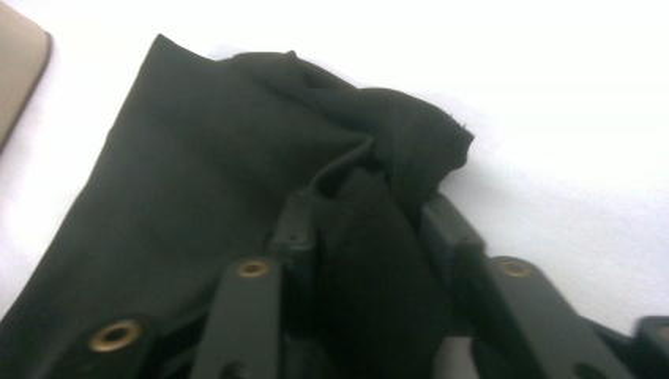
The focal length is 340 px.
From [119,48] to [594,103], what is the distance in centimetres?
25.1

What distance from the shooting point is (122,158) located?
0.601 ft

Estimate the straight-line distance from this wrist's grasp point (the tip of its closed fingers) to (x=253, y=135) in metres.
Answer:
0.069

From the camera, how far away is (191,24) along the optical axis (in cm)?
19.2

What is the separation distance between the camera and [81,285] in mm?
170

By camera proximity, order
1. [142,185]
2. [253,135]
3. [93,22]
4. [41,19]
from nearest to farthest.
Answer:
1. [253,135]
2. [142,185]
3. [93,22]
4. [41,19]

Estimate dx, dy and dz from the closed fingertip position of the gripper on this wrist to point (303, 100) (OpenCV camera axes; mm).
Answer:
(-22, -44, 32)

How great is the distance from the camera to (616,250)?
0.093 metres

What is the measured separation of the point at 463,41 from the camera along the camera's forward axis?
0.410 ft

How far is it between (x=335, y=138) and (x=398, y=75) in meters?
0.035

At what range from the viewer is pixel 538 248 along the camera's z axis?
10.0 cm

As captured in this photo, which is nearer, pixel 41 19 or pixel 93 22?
pixel 93 22

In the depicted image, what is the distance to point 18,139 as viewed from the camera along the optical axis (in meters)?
0.240

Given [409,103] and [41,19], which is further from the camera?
[41,19]

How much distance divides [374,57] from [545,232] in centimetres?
8.9

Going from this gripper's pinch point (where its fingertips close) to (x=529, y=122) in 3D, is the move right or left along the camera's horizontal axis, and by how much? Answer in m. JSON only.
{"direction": "right", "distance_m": 0.054}

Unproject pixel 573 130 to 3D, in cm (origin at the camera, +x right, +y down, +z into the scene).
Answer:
(7.3, -1.8, 10.4)

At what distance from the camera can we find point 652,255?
90 mm

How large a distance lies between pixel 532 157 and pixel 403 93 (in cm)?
4.6

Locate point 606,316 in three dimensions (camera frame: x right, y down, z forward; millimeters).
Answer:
(73, 34, 91)

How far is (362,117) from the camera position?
0.409 ft

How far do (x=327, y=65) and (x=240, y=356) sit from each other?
0.119 meters

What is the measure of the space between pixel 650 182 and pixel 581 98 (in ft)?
0.100

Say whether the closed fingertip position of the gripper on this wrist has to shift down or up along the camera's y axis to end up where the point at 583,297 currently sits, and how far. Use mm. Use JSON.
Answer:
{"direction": "down", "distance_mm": 23}

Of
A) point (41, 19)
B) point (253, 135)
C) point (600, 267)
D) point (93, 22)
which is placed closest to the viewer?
point (600, 267)

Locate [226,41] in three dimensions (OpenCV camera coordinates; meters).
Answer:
(-0.056, -0.076, 0.176)
